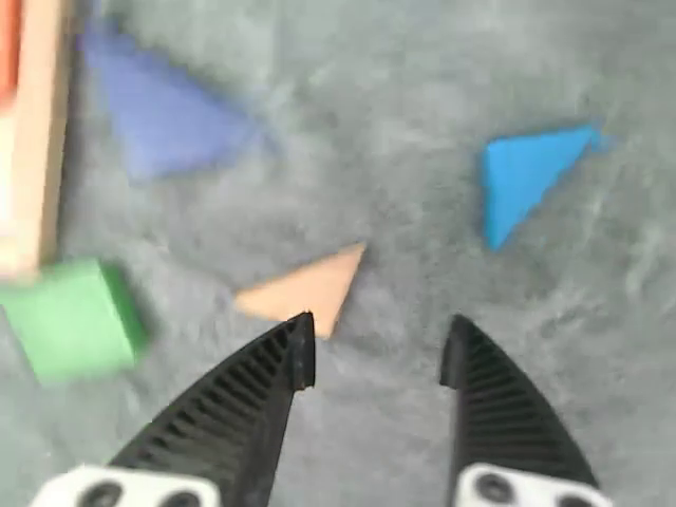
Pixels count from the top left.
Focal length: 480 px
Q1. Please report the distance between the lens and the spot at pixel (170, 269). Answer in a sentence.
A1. From where the picture was taken, the spot at pixel (170, 269) is about 0.163 meters away.

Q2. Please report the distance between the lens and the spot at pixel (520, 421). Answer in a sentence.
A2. From where the picture was taken, the spot at pixel (520, 421) is about 0.090 meters away.

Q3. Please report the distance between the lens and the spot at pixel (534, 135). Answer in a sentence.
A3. From where the picture was taken, the spot at pixel (534, 135) is about 0.155 meters away.

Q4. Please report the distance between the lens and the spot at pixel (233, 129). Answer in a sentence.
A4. From where the picture was taken, the spot at pixel (233, 129) is about 0.153 meters away.

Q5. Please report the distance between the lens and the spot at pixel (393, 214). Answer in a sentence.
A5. From where the picture was taken, the spot at pixel (393, 214) is about 0.161 meters away.

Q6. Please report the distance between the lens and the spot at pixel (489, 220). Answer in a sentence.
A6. From where the picture was taken, the spot at pixel (489, 220) is about 0.159 meters away.

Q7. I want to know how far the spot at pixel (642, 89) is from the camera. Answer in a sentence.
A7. Along the camera's viewing axis, the spot at pixel (642, 89) is 0.155 meters out.

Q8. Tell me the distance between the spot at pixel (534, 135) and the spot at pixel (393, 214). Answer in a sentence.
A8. A string stretched from the spot at pixel (534, 135) to the spot at pixel (393, 214) would measure 0.051 meters.

